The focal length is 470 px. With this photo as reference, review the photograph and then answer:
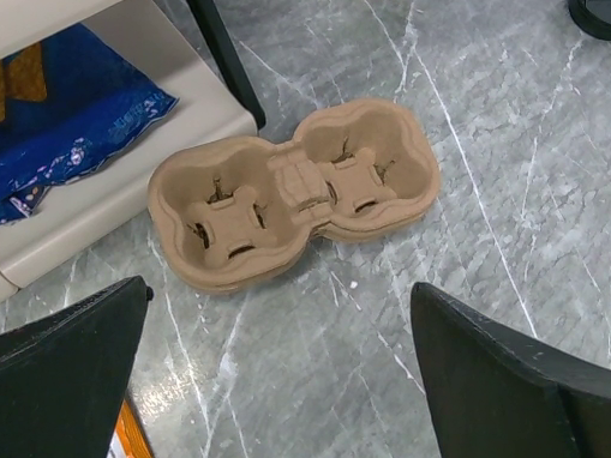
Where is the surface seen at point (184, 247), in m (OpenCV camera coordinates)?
(-0.082, 0.013, 0.318)

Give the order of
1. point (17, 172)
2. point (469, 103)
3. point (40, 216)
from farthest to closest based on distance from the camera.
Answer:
point (469, 103) > point (40, 216) > point (17, 172)

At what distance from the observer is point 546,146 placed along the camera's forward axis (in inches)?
18.50

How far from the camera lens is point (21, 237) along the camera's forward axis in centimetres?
34.3

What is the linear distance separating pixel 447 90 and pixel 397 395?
0.299 meters

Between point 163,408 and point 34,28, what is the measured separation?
10.43 inches

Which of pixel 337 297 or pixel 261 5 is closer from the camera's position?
pixel 337 297

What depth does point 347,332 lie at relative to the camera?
0.380 meters

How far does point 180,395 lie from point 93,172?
0.188m

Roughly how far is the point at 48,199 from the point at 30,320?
0.307 feet

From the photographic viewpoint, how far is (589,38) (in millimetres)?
529

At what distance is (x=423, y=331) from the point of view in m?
0.135

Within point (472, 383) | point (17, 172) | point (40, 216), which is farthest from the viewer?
point (40, 216)

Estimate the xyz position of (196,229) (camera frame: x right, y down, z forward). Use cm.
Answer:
(-8.3, 0.1, 35.5)

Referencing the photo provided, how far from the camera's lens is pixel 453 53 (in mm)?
494

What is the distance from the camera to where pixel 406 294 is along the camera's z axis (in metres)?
0.398

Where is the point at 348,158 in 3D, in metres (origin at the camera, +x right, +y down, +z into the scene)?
(0.036, -0.059, 0.401)

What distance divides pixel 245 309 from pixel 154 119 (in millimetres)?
164

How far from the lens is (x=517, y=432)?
0.079 metres

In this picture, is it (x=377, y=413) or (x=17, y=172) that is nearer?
(x=17, y=172)

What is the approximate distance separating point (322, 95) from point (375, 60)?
0.072 m

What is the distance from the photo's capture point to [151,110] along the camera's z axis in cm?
35.6

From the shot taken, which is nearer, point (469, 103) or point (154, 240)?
point (154, 240)
